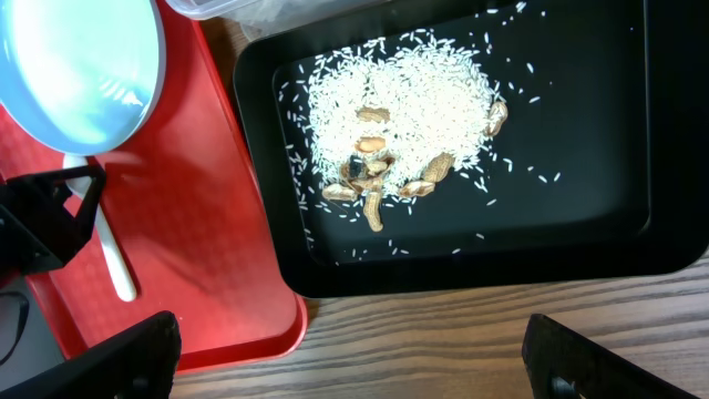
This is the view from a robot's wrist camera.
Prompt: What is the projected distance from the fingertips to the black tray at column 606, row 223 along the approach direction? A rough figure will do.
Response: 0.15 metres.

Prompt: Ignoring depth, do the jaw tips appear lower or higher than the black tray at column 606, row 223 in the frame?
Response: Lower.

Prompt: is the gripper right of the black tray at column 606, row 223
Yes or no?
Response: No.

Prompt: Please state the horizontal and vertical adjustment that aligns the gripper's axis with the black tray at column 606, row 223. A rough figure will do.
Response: Right 0.18 metres, then down 0.05 metres.

